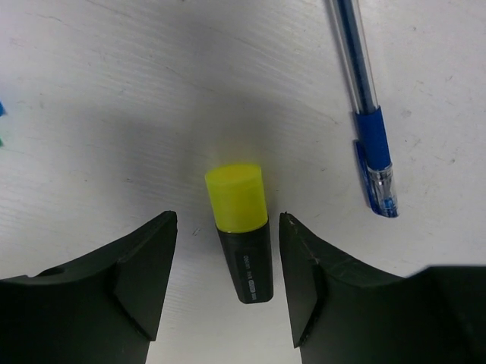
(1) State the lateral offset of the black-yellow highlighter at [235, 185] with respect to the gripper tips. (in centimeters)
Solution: 0.5 cm right
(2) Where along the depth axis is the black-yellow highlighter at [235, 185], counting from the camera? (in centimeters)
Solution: 13.5 cm
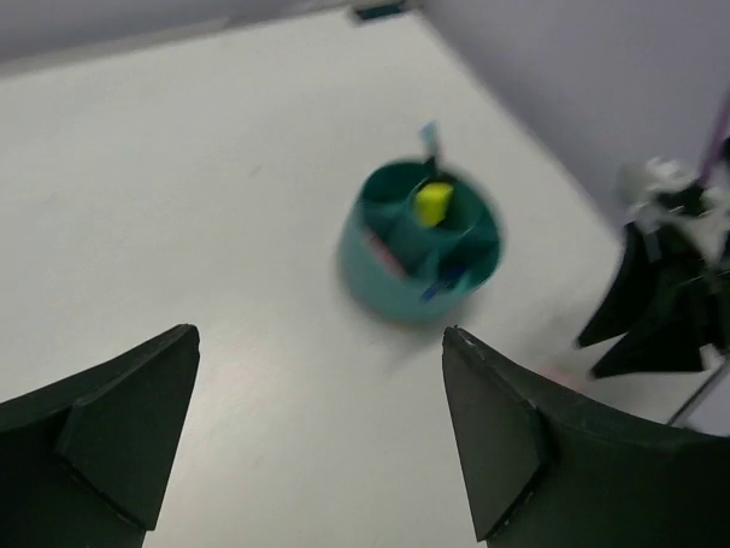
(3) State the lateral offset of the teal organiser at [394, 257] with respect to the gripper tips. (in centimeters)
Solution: 6.0 cm right
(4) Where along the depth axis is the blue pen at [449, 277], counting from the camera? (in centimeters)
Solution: 46.6 cm
